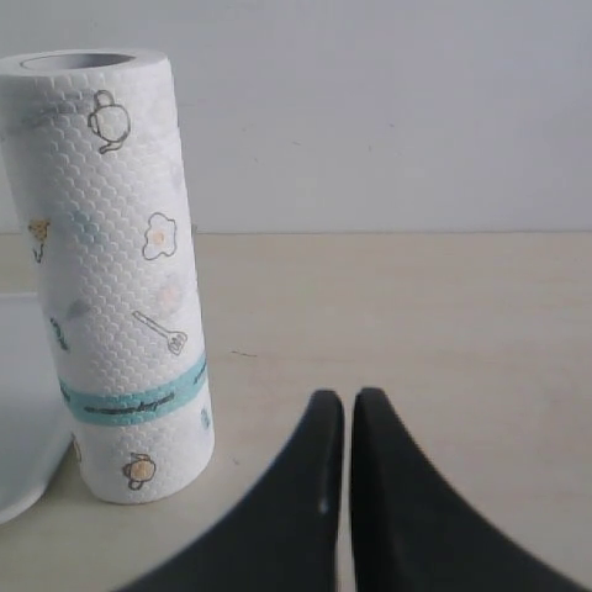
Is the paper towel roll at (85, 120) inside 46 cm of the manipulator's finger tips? yes
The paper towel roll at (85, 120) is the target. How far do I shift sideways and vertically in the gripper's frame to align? left 11.4 cm, up 4.0 cm
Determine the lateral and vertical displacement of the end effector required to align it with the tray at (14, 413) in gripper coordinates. left 23.8 cm, down 17.7 cm
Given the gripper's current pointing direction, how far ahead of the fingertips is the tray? about 27.5 cm
